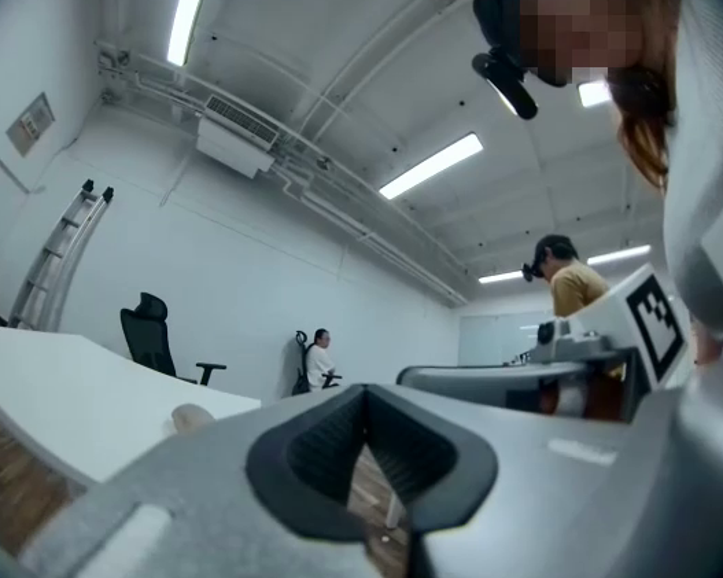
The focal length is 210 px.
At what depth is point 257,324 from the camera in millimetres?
2244

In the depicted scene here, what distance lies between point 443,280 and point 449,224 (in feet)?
4.321

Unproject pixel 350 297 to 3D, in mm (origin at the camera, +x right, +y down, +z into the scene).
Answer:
(-167, 127, 3162)

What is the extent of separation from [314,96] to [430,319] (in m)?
4.409

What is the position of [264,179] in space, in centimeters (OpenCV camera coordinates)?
(-135.4, -152.9, 250.1)

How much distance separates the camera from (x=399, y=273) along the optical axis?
4041 millimetres

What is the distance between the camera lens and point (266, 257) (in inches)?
95.77

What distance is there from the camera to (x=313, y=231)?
2.921m

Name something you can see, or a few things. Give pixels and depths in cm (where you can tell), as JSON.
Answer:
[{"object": "case", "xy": [192, 416], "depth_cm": 27.3}, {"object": "office chair", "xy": [152, 335]}, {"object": "ladder", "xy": [58, 258]}]

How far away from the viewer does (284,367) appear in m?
2.355

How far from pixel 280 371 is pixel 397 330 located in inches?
85.62

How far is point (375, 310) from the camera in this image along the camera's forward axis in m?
3.453

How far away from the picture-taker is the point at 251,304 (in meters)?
2.242

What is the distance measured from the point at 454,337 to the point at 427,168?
444.8cm

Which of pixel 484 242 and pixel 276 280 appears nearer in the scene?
pixel 276 280

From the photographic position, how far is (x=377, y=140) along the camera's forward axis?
2.283 metres

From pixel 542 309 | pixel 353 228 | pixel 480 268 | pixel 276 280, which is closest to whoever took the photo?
pixel 276 280

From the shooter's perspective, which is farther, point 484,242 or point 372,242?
point 484,242
